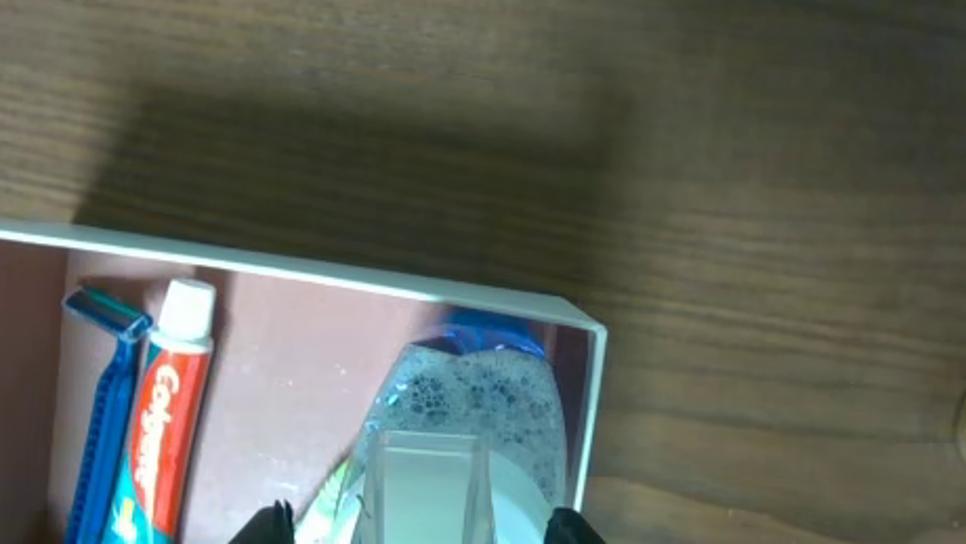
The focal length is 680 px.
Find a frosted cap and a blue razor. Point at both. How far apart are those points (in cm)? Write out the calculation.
Frosted cap: pixel (190, 297), depth ≈ 23.9 cm
Blue razor: pixel (87, 303), depth ≈ 25.1 cm
Difference across the image ≈ 4.2 cm
Depth difference = 25.1 − 23.9 = 1.2 cm
Straight-line distance = √(difference across the image² + depth difference²) = √(4.2² + 1.2²) = 4.4 cm
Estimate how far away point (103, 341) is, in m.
0.26
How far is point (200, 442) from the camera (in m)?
0.26
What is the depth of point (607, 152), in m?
0.24
